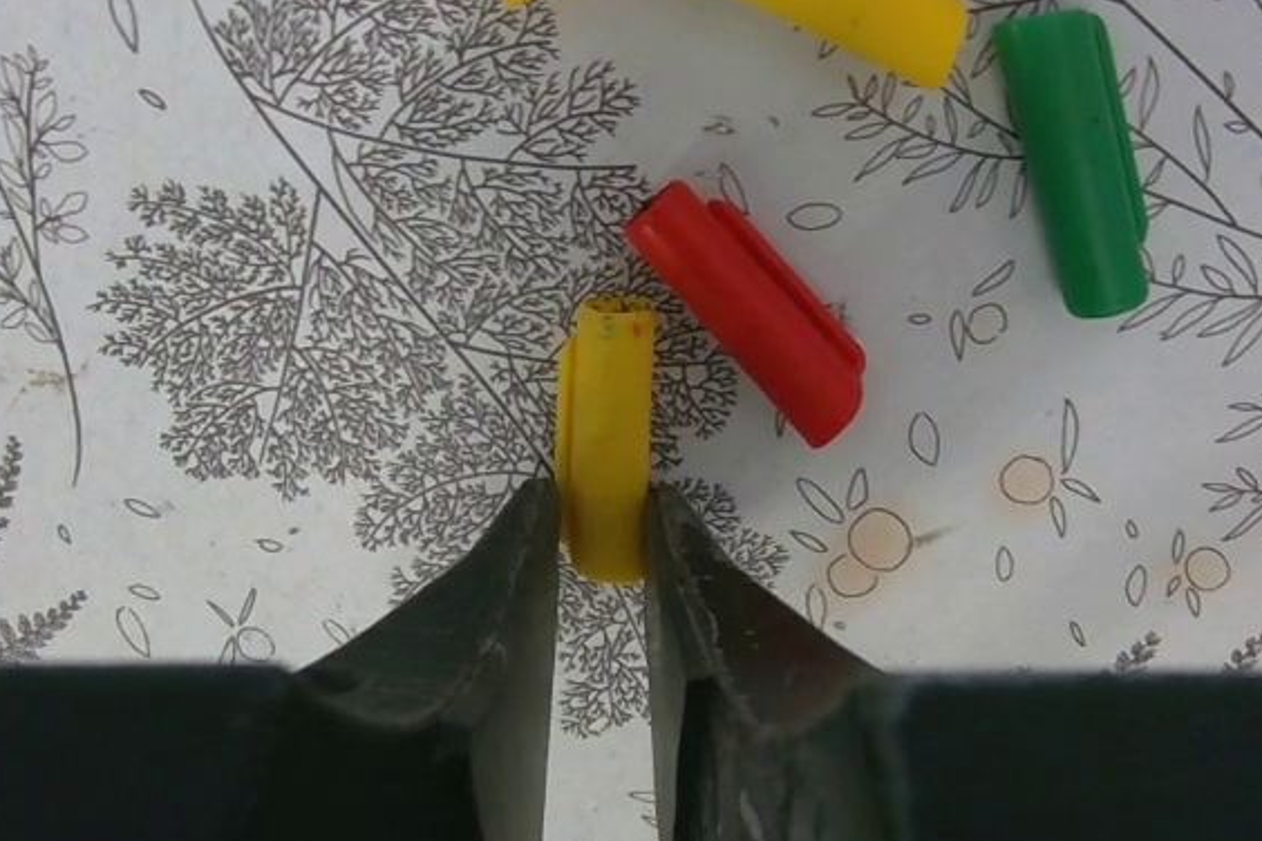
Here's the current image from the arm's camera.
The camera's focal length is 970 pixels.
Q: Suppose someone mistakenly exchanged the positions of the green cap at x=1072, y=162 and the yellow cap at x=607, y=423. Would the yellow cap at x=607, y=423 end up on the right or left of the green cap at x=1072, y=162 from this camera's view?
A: Right.
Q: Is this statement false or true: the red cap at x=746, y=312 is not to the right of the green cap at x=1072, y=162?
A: True.
